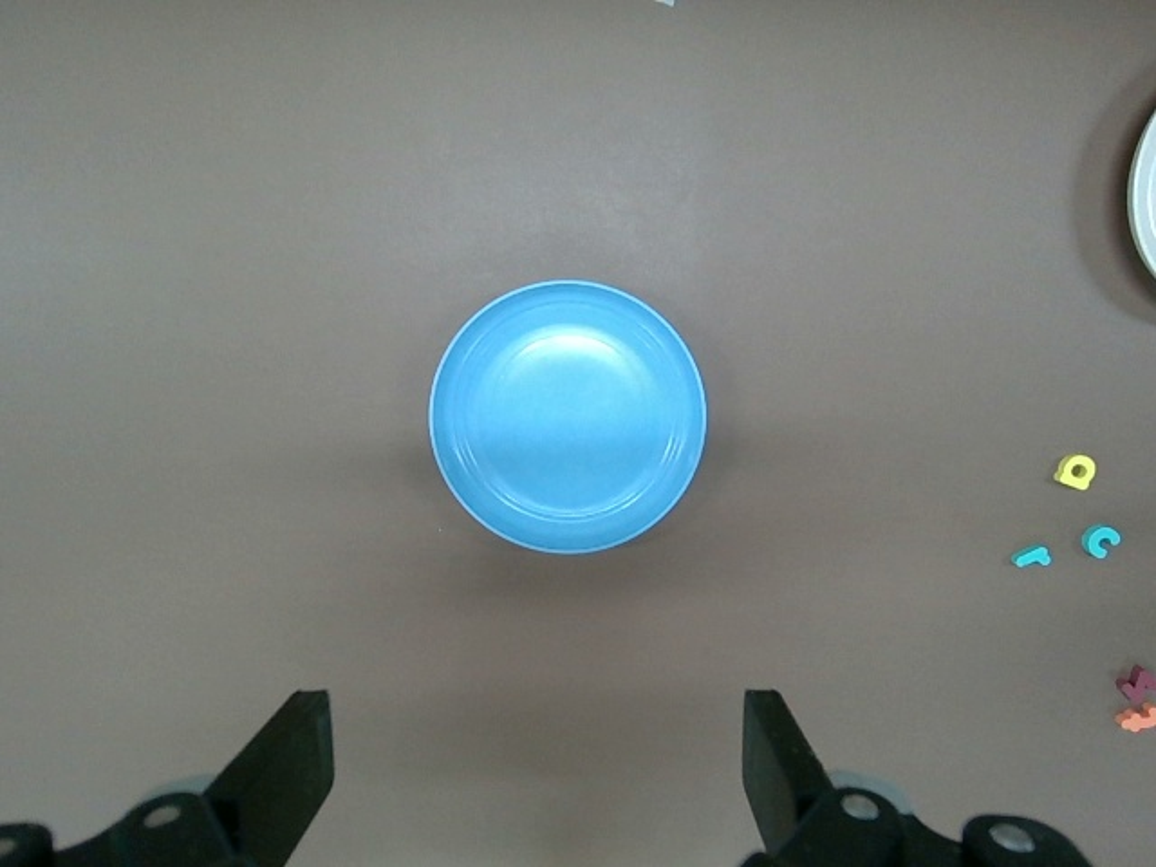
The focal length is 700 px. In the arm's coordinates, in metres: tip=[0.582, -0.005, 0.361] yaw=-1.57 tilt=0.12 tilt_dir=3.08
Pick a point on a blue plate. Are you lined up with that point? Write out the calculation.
Blue plate: at (568, 401)
Where the gripper would land: (572, 426)
Error right in the image ≈ -0.003 m
Error up in the image ≈ 0.019 m
Image right, in the arm's axes = (cos(yaw), sin(yaw)) = (cos(-1.57), sin(-1.57)) = (0.001, -1.000)
Image up, in the arm's axes = (-sin(yaw), cos(yaw)) = (1.000, 0.001)
Move = error right · image right + error up · image up = -0.003 · (0.001, -1.000) + 0.019 · (1.000, 0.001) = (0.019, 0.003) m
Goal = tip + move = (0.582, -0.005) + (0.019, 0.003) = (0.601, -0.002) m
Distance to move = √(0.019² + 0.003²) = 0.019 m
Lined up (within 0.02 m)? 0.019 < 0.02, so yes
